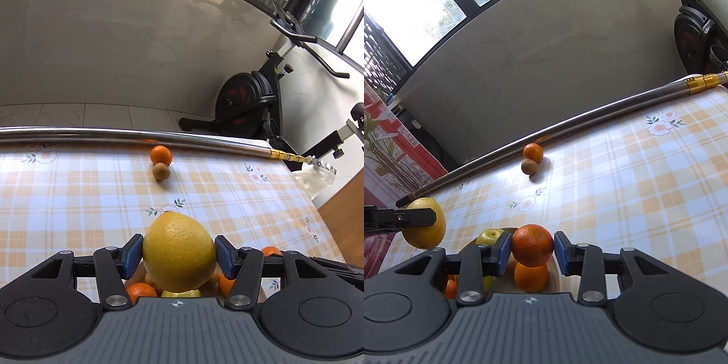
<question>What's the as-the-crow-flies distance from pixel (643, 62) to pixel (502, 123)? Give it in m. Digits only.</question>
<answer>1.100</answer>
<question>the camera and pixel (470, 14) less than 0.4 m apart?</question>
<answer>No</answer>
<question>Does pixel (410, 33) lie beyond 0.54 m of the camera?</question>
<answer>Yes</answer>
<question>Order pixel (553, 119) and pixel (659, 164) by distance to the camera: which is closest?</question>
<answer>pixel (659, 164)</answer>
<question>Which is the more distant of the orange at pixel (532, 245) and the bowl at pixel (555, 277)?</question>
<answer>bowl</answer>
